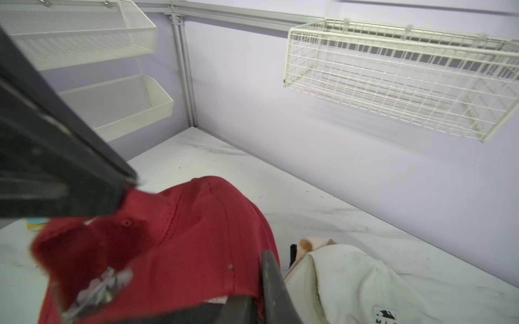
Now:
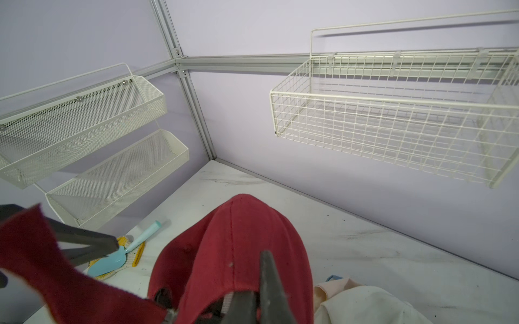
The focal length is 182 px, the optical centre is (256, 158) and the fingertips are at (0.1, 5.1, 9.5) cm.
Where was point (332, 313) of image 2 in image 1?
[317, 262]
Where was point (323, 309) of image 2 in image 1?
[309, 257]
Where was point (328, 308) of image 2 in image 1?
[313, 257]
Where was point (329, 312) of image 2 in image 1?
[314, 260]
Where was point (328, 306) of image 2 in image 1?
[313, 255]
